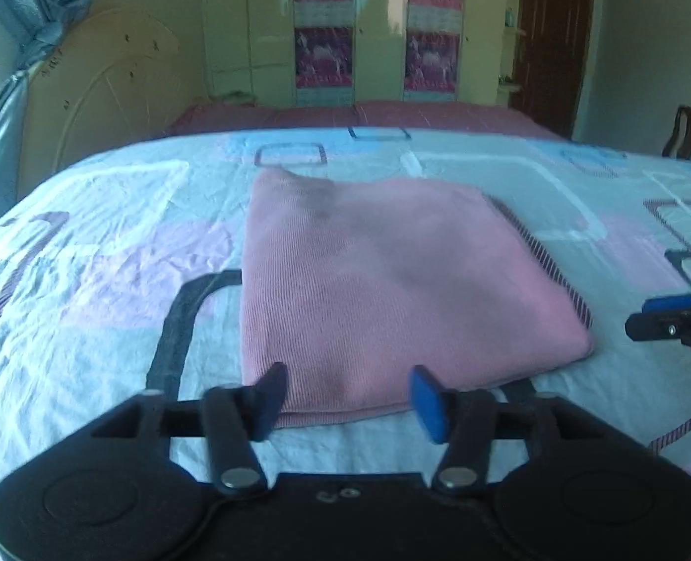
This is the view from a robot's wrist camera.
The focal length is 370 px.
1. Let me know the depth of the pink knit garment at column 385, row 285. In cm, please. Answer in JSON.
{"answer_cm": 24.2}
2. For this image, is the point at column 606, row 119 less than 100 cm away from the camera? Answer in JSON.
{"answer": false}
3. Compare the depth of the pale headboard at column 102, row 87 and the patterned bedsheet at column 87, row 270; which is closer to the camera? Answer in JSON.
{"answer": "patterned bedsheet"}
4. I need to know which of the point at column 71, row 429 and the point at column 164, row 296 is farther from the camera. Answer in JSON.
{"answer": "point at column 164, row 296"}
